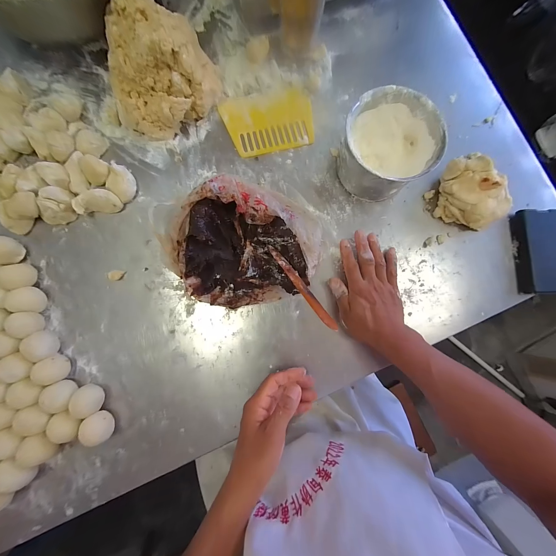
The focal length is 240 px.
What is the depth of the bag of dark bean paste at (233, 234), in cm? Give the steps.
Opposite edges: (165, 243), (320, 243)
True size ≈ 25.0 cm
Size in the image = 320 - 165 = 155 px
Depth = focal length * true size / size in the image = 240 * 25.0 / 155 = 38.7 cm
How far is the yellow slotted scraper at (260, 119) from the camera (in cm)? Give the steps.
Opposite edges: (224, 124), (312, 111)
True size ≈ 16.8 cm
Size in the image = sqrt((312 - 224)^2 + (124 - 111)^2) = 89 px
Depth = focal length * true size / size in the image = 240 * 16.8 / 89 = 45.3 cm
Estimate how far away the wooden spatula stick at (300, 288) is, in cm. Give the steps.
Opposite edges: (270, 246), (336, 331)
True size ≈ 15.7 cm
Size in the image = sqrt((336 - 270)^2 + (331 - 246)^2) = 108 px
Depth = focal length * true size / size in the image = 240 * 15.7 / 108 = 34.9 cm
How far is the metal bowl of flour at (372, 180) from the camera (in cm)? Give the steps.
Opposite edges: (385, 85), (384, 200)
True size ≈ 19.4 cm
Size in the image = sqrt((385 - 384)^2 + (200 - 85)^2) = 115 px
Depth = focal length * true size / size in the image = 240 * 19.4 / 115 = 40.5 cm
